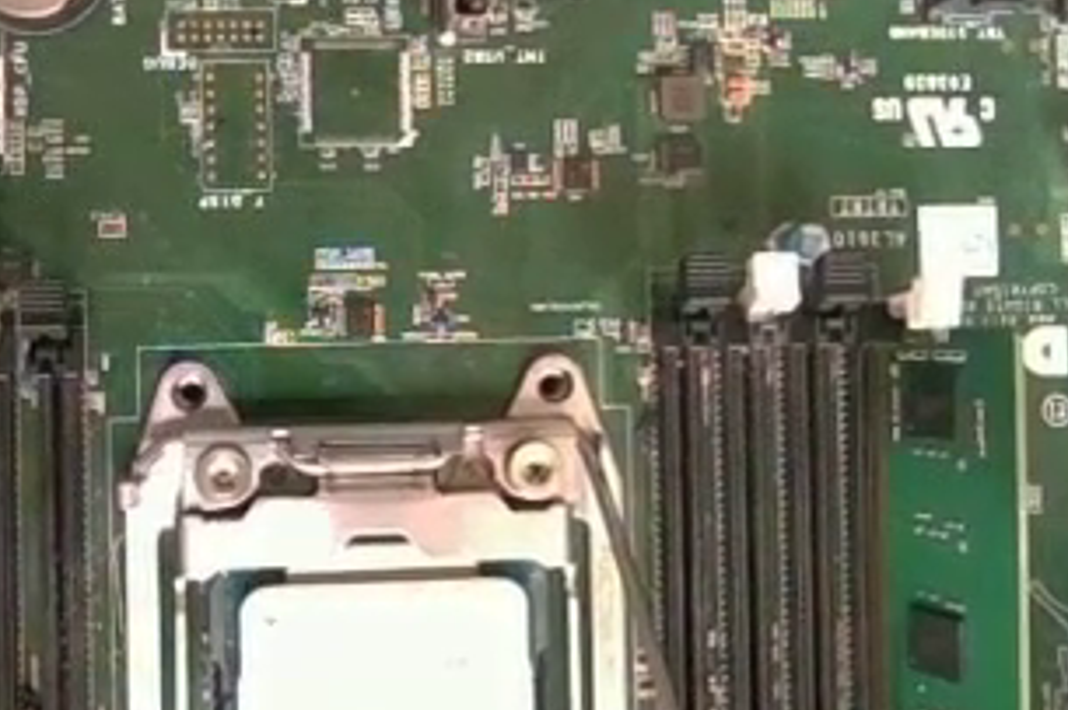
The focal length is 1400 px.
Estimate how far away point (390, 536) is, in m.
0.205
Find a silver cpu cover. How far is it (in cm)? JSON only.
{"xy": [365, 603], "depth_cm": 20.4}
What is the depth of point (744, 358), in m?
0.213
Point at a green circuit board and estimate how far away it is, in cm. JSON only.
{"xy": [334, 180], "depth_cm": 21.3}
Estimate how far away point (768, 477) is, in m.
0.215
